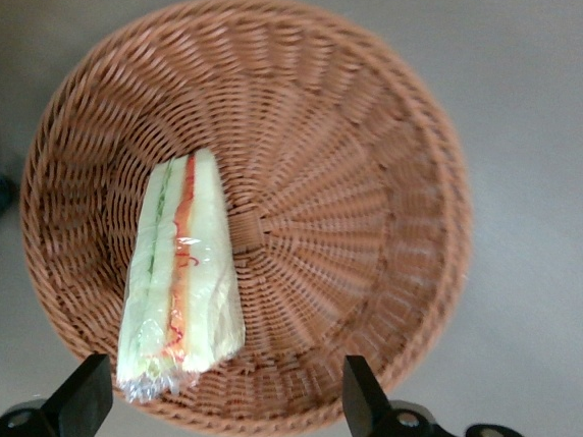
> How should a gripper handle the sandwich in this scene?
Gently, without squeezing it.
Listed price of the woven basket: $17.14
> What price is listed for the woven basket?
The listed price of the woven basket is $17.14.
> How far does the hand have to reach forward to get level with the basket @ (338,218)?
13.3 cm
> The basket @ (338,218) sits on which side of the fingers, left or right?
Right
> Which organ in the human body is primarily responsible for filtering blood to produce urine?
The kidney.
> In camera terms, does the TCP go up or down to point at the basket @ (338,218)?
Up
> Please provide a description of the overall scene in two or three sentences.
A round, reddish-brown woven basket rests on a plain grey surface and holds what appears to be a sandwich in clear wrapping. The item shows pale white layers with red and green filling between them. Two black gripper fingers are visible at the bottom edge of the view.
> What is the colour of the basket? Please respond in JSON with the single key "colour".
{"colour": "reddish-brown"}
